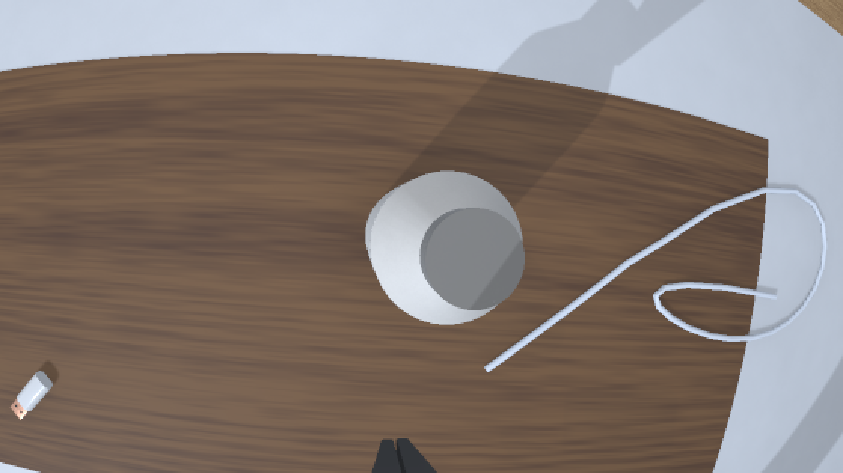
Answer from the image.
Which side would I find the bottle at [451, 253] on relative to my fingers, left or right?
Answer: right
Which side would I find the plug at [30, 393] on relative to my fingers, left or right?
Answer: left
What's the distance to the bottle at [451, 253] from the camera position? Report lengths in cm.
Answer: ~14.4 centimeters
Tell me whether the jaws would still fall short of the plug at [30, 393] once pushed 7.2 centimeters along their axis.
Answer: yep
